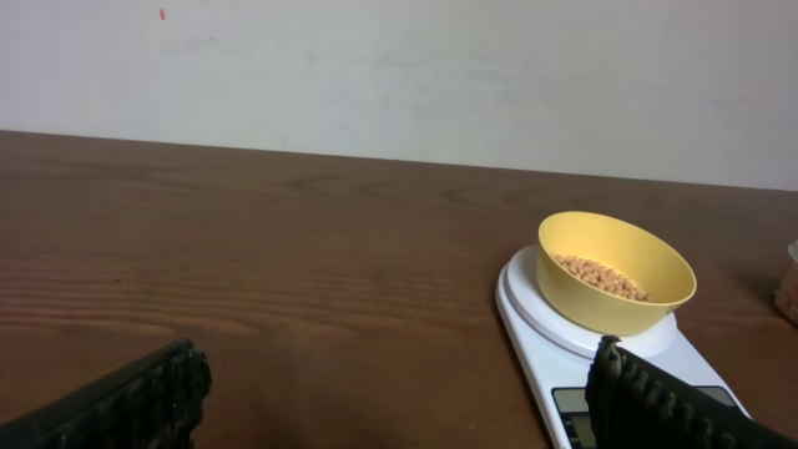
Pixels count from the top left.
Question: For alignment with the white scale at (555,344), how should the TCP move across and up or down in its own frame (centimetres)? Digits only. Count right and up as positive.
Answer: 11.5, -14.1

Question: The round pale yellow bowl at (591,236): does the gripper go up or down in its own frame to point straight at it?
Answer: down

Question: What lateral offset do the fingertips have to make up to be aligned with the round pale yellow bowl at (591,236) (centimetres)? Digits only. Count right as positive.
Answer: 17.3

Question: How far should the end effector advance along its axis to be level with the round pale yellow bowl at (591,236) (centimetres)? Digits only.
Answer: 25.7

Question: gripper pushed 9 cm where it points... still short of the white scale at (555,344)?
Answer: Yes

